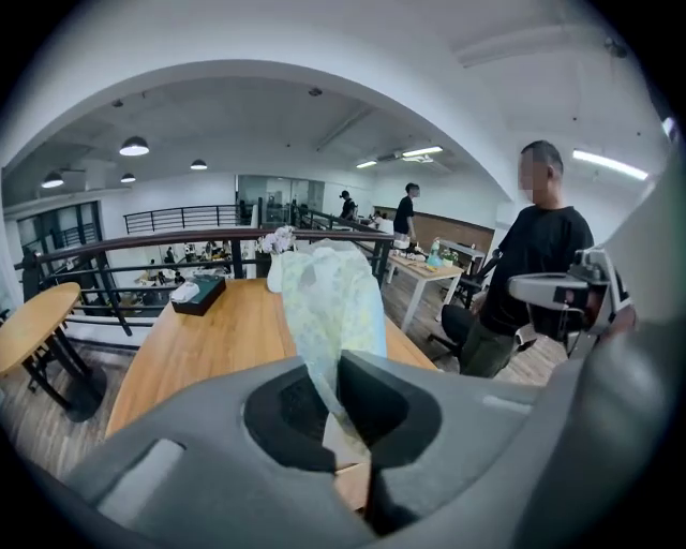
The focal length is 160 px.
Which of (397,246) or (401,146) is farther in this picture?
(401,146)

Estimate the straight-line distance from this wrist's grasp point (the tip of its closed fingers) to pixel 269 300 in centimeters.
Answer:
70.4

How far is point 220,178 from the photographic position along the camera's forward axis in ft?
15.983

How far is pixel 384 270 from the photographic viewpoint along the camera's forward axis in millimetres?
1591

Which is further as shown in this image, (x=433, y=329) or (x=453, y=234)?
(x=453, y=234)

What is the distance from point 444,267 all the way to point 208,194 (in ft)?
24.823

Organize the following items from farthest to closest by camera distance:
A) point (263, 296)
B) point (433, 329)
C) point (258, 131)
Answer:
point (258, 131), point (433, 329), point (263, 296)

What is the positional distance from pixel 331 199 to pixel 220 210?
4.705 meters

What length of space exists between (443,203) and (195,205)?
346.08 inches

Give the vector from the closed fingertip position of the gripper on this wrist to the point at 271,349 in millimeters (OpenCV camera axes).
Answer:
(-235, 196, 370)

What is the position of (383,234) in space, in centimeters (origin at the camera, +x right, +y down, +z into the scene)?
(38.9, -35.7, 144.8)

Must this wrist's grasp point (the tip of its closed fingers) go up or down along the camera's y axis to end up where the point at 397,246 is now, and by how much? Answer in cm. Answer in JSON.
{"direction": "up", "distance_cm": 37.6}

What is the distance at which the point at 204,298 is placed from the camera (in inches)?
21.58

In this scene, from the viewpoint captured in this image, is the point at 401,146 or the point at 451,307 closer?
the point at 451,307

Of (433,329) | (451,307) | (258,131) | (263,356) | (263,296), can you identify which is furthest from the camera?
(258,131)

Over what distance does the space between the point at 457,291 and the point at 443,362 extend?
1.760 m

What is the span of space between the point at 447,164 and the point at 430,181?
0.929m

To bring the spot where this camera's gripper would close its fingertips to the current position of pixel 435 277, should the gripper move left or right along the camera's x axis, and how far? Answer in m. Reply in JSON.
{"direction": "right", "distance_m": 0.897}

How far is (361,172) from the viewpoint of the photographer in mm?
6711

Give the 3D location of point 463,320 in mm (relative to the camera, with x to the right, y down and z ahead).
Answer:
(1083, 417, 1207)

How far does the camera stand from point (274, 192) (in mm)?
6420

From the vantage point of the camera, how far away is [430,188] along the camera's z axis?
4774 millimetres

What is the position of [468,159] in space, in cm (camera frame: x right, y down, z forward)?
(167.8, -149.5, 153.7)

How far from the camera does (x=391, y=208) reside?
21.221 feet

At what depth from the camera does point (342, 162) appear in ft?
20.962

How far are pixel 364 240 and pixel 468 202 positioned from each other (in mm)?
4532

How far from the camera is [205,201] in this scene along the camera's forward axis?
4835 mm
